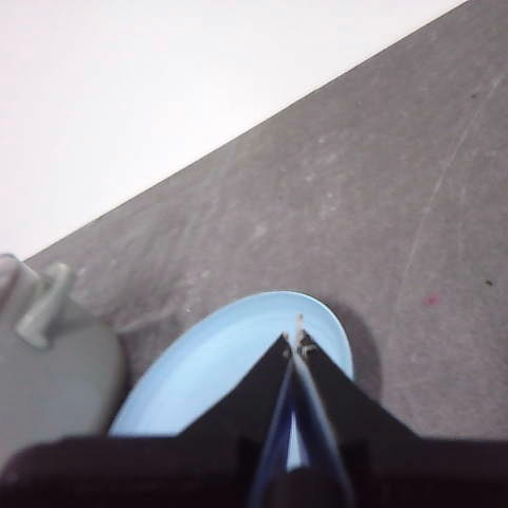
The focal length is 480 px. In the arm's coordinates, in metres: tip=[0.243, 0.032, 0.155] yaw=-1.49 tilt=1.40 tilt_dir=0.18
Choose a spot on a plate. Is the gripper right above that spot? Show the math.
Plate: at (224, 365)
Going straight down, the gripper lands: below the image
Gap right in the image ~ -0.138 m
Gap up in the image ~ 0.169 m
Image right, in the arm's axes = (cos(yaw), sin(yaw)) = (cos(-1.49), sin(-1.49)) = (0.081, -0.997)
Image up, in the arm's axes = (-sin(yaw), cos(yaw)) = (0.997, 0.081)
Move = gap right * image right + gap up * image up = -0.138 * (0.081, -0.997) + 0.169 * (0.997, 0.081) = (0.157, 0.151) m
Goal = tip + move = (0.243, 0.032) + (0.157, 0.151) = (0.400, 0.183) m
Length of the move = sqrt(0.157**2 + 0.151**2) = 0.218 m
Lined up (within 0.02 m)? 0.218 >= 0.02, so no
